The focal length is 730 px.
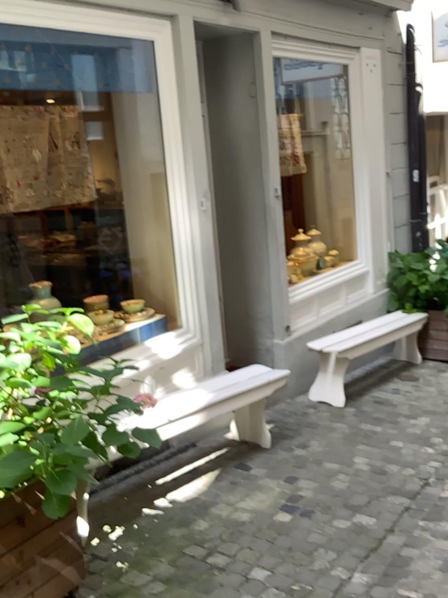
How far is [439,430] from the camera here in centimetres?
483

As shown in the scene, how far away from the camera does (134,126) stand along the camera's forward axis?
4642 mm

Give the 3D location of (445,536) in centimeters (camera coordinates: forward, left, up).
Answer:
(336, -101, -108)

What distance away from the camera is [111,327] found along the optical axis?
436 cm

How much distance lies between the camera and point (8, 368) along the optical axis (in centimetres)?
247

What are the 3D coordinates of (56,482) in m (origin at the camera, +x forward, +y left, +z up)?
(2.25, 0.50, -0.54)

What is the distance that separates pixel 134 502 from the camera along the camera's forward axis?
3.82 metres

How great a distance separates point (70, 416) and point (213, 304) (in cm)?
235

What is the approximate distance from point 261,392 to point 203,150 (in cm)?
161

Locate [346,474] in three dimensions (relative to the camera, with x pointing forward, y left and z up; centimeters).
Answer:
(415, -69, -99)

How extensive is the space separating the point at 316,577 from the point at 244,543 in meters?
0.42

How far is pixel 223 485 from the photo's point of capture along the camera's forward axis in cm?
399

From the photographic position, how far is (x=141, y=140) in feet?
15.2

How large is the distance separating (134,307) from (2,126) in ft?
4.73

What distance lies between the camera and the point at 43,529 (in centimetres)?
266

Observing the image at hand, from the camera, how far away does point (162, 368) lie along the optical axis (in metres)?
4.39
